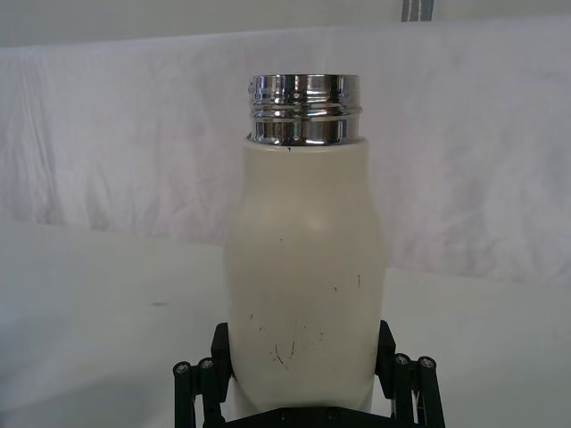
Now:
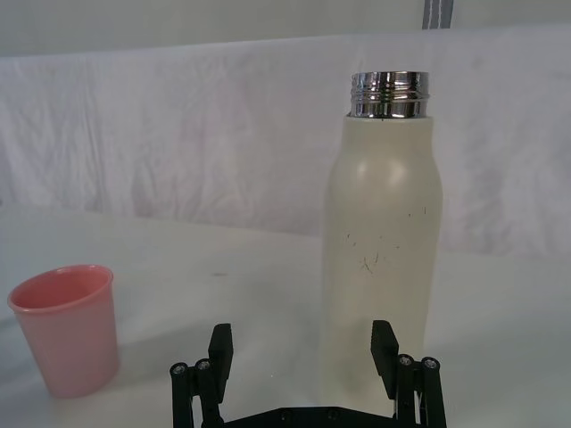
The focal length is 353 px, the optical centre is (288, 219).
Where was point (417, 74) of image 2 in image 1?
[339, 78]
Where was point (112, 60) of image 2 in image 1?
[57, 54]
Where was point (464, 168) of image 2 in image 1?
[444, 178]
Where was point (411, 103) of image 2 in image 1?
[333, 123]
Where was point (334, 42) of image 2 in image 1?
[298, 36]
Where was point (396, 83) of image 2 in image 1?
[308, 92]
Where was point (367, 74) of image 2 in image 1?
[266, 78]
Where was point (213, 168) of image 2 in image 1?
[171, 176]
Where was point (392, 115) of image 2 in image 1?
[305, 141]
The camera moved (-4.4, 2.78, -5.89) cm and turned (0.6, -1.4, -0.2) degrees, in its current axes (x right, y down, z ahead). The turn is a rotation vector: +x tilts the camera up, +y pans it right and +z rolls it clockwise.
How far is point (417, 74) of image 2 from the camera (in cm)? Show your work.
Match in image 1: (339, 78)
Lens distortion: small
Without the rotation = (339, 78) rotated by (-0.6, 1.4, 0.2) degrees = (348, 82)
Disparity in x = 348 - 417 = -69 px
Pixels from centre = 348 - 288 = 60 px
Depth = (focal length * move right - pixels from centre * move ahead) / disparity = (353 * (-4.4) - 60 * (-5.89)) / (-69) = (-1553.2 - (-353.4)) / (-69) = -1199.8 / (-69) = 17.4 cm
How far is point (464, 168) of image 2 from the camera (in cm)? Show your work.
Match in image 1: (444, 178)
Lens distortion: small
Without the rotation = (444, 178) rotated by (-0.6, 1.4, 0.2) degrees = (454, 182)
Disparity in y = 182 - 168 = 14 px
Pixels from centre = 182 - 219 = -37 px
Depth = (focal length * move down - pixels from centre * move ahead) / disparity = (353 * 2.78 - (-37) * (-5.89)) / 14 = (981.34 - 217.93) / 14 = 763.41 / 14 = 54.5 cm
